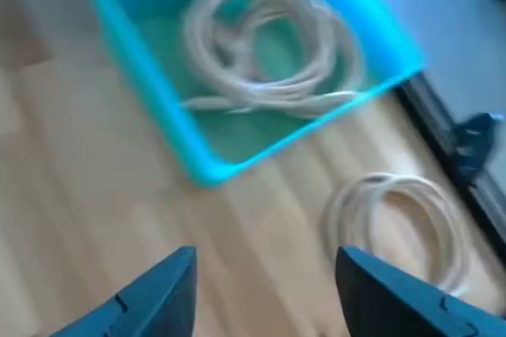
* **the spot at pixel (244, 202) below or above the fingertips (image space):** Above.
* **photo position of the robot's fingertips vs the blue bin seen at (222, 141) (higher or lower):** Lower.
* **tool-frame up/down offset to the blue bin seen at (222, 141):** Down: 2.2 cm.
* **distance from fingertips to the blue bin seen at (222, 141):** 24.7 cm.
